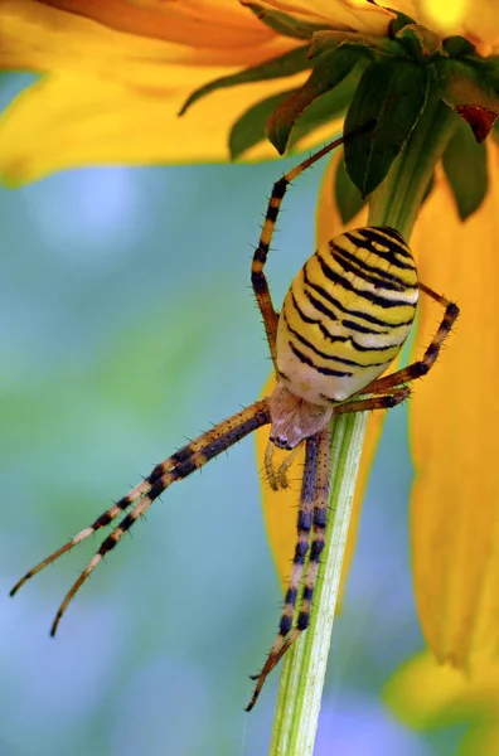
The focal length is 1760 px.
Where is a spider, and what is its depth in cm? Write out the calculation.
Location: (308, 387)
Edge pixels: (51, 634), (393, 231)
Size in the image = sqrt((393 - 51)**2 + (634 - 231)**2) = 529 px
Real size ~ 3.4 cm
Distance = focal length * real size / size in the image = 1760 * 3.4 / 529 = 11.3 cm
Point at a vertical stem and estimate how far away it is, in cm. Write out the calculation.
Location: (345, 455)
Edge pixels: (285, 752), (431, 92)
Size in the image = sqrt((431 - 285)**2 + (752 - 92)**2) = 676 px
Real size ~ 4.0 cm
Distance = focal length * real size / size in the image = 1760 * 4.0 / 676 = 10.4 cm
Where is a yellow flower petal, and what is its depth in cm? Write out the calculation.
Location: (291, 497)
Edge pixels: (284, 584), (337, 153)
Size in the image = sqrt((337 - 284)**2 + (584 - 153)**2) = 434 px
Real size ~ 3.3 cm
Distance = focal length * real size / size in the image = 1760 * 3.3 / 434 = 13.4 cm
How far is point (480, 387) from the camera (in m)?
0.13
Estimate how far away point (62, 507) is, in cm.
16.8
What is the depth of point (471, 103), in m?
0.11
